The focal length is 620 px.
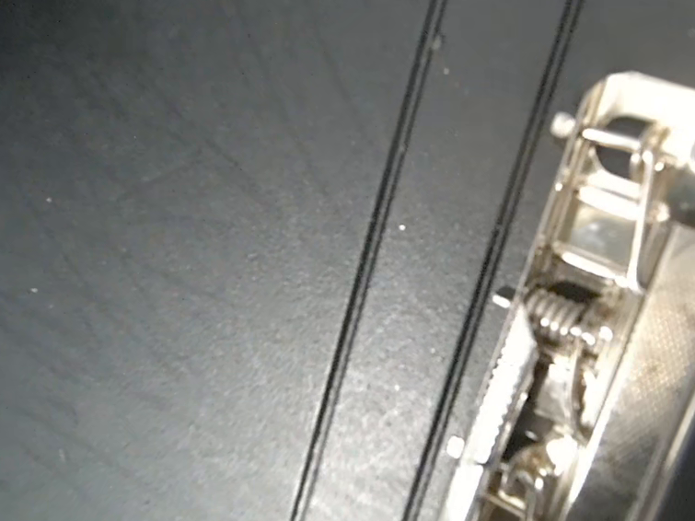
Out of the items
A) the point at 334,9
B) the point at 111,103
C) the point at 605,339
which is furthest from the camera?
the point at 111,103

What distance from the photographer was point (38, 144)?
0.446ft

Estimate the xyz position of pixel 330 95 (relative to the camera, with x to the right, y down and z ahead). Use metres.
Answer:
(-0.002, -0.026, 0.108)

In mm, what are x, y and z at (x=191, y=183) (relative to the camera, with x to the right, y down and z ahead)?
(-28, -13, 122)

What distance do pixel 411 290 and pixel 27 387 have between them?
0.09 metres

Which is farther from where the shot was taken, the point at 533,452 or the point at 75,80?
the point at 75,80

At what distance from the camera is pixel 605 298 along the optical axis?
86 mm

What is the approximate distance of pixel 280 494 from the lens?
12.1cm

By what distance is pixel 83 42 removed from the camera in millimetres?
128

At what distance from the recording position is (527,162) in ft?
0.31

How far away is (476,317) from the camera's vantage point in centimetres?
10.1

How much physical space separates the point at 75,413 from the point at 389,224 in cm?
8.1

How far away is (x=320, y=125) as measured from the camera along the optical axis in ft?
0.36

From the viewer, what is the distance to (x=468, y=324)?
0.10m

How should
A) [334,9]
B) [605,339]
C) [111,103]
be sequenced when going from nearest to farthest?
1. [605,339]
2. [334,9]
3. [111,103]

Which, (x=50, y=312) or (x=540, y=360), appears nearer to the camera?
(x=540, y=360)

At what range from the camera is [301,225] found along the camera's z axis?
11.3 centimetres

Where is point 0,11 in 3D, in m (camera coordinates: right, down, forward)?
(-0.067, -0.046, 0.136)

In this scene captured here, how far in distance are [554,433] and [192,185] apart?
0.253 feet

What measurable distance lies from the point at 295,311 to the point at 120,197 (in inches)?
1.65

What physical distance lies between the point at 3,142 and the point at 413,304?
9.3 cm

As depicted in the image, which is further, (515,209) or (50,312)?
(50,312)

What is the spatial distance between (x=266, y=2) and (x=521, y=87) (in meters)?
0.05
